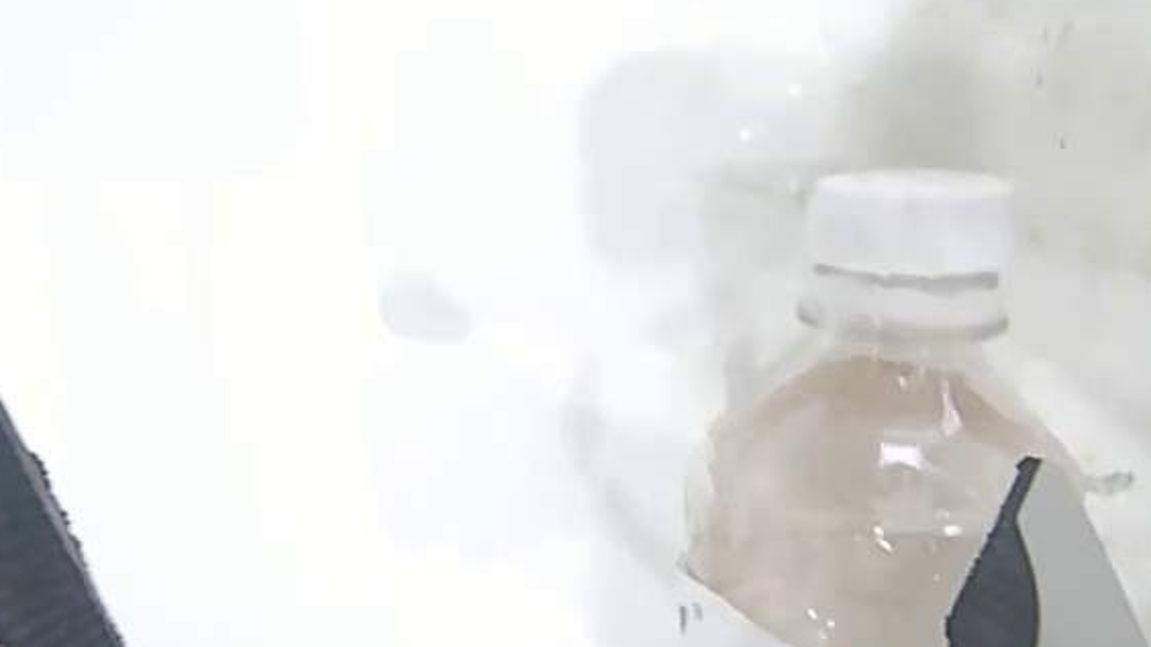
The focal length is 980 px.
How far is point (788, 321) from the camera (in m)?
0.19
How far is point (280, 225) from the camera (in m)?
0.19
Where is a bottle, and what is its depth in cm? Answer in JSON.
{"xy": [843, 503], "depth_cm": 14.7}
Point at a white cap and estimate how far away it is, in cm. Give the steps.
Position in the image: (933, 227)
Edges: (805, 224), (1013, 224)
Apparent span = 1013 − 805 = 208 px
Real span ≈ 2.9 cm
Distance from the camera = focal length × real span ÷ apparent span = 980 × 2.9 ÷ 208 = 13.7 cm
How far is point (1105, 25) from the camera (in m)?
0.16
